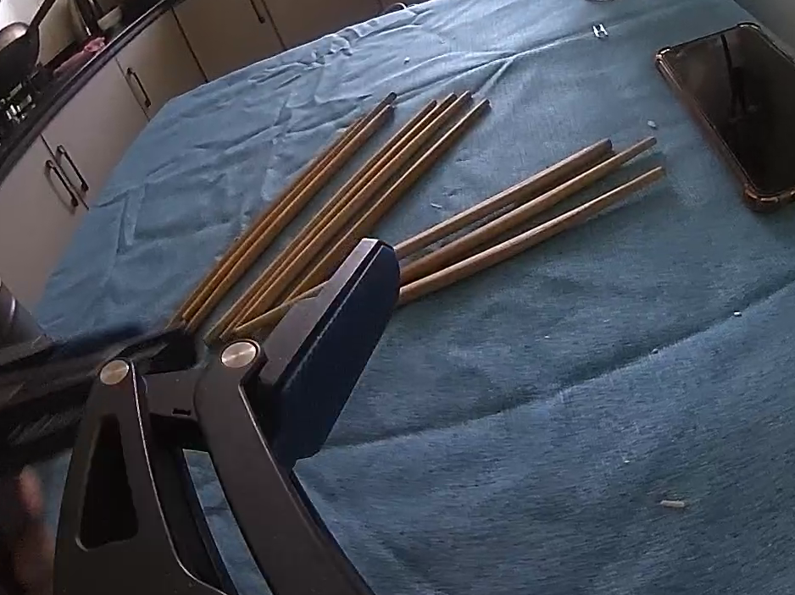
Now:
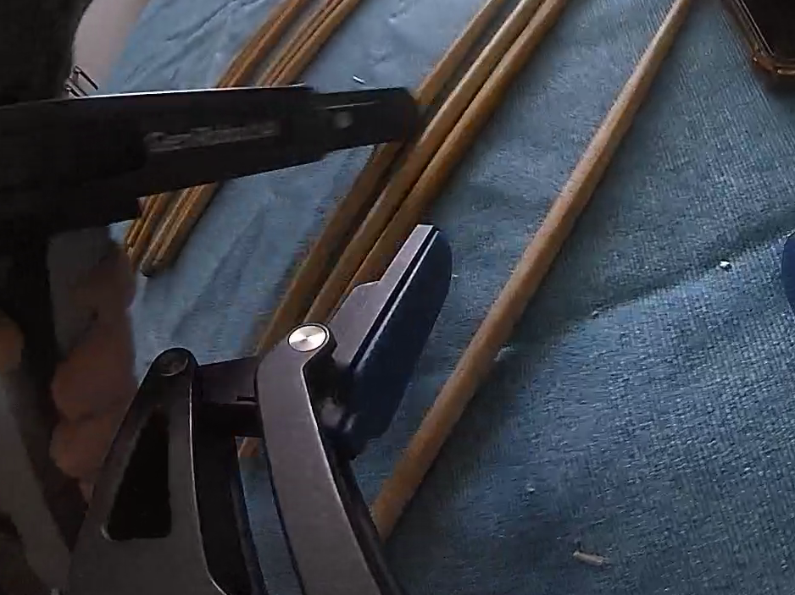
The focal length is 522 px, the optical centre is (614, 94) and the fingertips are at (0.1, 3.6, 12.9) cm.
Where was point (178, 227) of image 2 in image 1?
[253, 307]
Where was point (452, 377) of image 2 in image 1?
[553, 399]
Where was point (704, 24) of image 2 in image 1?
[707, 173]
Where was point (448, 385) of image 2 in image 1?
[556, 401]
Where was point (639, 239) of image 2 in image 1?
[679, 304]
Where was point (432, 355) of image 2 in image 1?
[537, 387]
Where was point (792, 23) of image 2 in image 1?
[768, 168]
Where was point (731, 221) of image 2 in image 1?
[739, 289]
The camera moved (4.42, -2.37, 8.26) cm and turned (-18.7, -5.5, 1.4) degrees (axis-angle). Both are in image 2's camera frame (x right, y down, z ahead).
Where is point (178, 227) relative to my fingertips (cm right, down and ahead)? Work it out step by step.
Match in image 1: (253, 307)
Lens distortion: too large to triangulate
Depth by eye: about 18.9 cm
Right of the camera: about -22.2 cm
Down from the camera: about 6.8 cm
Offset = (right, down, depth) - fingertips = (-22.2, 6.8, 18.9) - (0.1, 3.6, 12.9) = (-22.3, 3.2, 6.0) cm
Would the fingertips close on that exact spot? no
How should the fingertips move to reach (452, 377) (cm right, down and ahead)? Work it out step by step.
Match in image 1: (553, 399)
Lens distortion: noticeable, but triangulation still works here
Corrected for the turn = (553, 399) rotated by (18.7, 5.5, -1.4) degrees = (613, 201)
Shift in y = 201 - 377 = -176 px
Pixels from centre = 201 - 94 = 107 px
Depth = (focal length * move down - pixels from centre * move ahead) / shift = (522 * (-2.37) - 107 * 8.26) / (-176) = (-1237.14 - 883.82) / (-176) = -2120.96 / (-176) = 12.1 cm
Right of the camera: about -4.3 cm
Down from the camera: about 7.7 cm
Offset = (right, down, depth) - fingertips = (-4.3, 7.7, 12.1) - (0.1, 3.6, 12.9) = (-4.4, 4.1, -0.8) cm
Would the fingertips close on that exact spot? no
